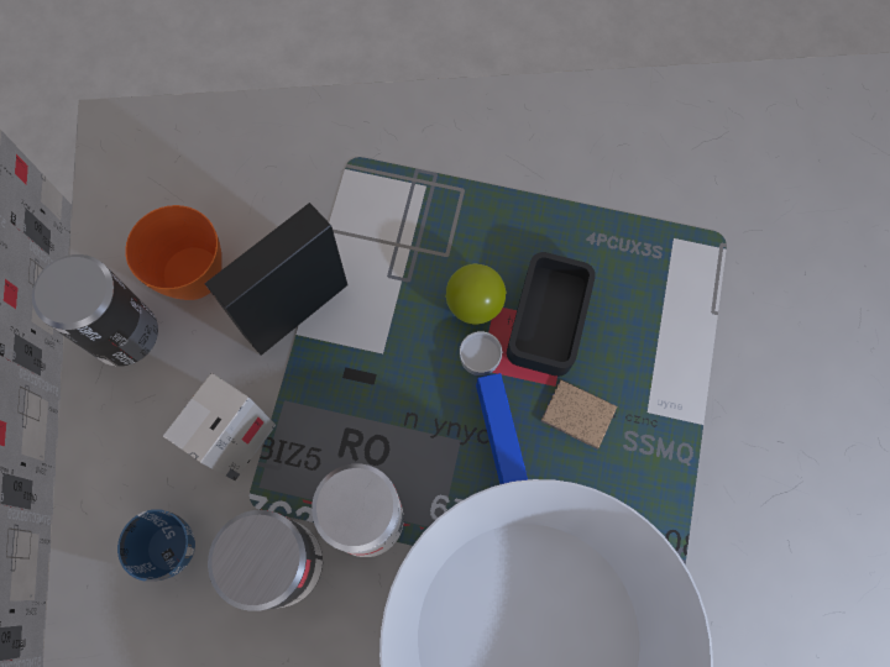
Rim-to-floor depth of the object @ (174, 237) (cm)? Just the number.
6
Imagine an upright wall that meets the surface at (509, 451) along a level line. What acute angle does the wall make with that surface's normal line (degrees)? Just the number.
0
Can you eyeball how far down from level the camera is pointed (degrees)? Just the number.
73
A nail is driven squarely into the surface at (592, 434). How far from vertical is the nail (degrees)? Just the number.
0
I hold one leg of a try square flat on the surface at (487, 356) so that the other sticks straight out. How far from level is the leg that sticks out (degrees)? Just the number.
90
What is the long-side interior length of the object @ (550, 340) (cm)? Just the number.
10
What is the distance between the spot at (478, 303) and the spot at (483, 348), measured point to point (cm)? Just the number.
6
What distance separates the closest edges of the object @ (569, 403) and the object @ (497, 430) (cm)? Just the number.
3
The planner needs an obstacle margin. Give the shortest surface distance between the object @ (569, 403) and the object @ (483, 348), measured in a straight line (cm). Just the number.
6
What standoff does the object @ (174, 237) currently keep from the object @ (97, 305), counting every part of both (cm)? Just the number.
1
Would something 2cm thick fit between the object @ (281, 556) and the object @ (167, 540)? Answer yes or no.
Yes.
